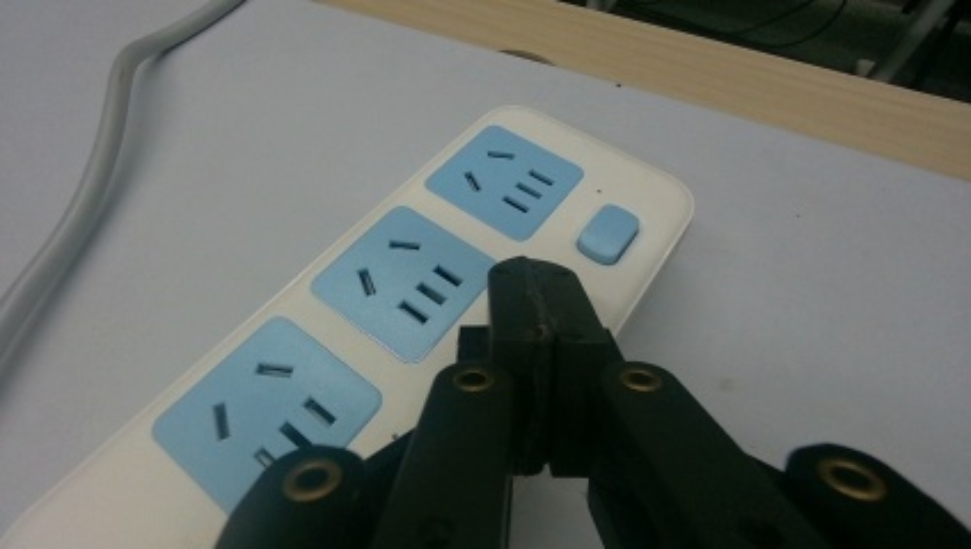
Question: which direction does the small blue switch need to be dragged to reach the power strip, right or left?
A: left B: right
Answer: A

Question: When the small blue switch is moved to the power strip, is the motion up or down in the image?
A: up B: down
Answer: B

